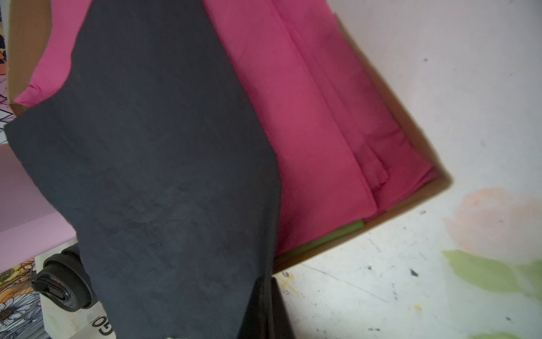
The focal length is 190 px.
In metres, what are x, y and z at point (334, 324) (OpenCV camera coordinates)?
(0.060, 0.119, 0.165)

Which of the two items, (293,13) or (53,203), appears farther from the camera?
(53,203)

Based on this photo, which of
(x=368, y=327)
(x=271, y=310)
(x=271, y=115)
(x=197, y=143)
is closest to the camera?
(x=271, y=310)

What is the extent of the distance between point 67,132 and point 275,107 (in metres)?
0.174

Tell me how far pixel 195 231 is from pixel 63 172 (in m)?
0.131

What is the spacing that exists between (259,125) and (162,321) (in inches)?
6.43

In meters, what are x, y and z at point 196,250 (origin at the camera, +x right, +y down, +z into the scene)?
(-0.048, 0.046, 0.129)

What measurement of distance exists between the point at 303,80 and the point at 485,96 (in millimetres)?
88

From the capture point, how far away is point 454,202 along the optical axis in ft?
0.349

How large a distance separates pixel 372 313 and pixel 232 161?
0.502 feet

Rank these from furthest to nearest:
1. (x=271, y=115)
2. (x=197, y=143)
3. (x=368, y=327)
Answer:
(x=368, y=327) > (x=197, y=143) > (x=271, y=115)

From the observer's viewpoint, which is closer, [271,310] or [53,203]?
[271,310]

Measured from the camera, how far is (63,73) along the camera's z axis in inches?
5.37

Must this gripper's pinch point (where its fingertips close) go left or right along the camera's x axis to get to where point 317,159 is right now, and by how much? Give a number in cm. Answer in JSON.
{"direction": "right", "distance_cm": 2.3}

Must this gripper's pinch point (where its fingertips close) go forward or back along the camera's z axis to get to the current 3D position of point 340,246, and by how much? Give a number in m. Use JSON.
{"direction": "forward", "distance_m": 0.046}

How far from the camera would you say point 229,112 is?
0.324 feet

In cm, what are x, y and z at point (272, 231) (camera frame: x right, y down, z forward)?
(0.3, 2.6, 9.9)

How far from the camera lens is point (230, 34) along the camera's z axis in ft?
0.285

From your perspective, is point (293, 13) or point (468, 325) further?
point (468, 325)

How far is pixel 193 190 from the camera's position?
11.9cm

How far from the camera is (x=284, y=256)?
9.8 cm

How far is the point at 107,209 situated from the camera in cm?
15.3

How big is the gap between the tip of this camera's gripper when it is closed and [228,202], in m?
0.047

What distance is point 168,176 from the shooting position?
0.123 metres

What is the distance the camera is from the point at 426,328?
0.437ft

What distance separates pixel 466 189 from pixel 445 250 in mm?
37

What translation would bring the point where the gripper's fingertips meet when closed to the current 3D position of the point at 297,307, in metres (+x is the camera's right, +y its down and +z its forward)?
(0.028, 0.061, 0.081)
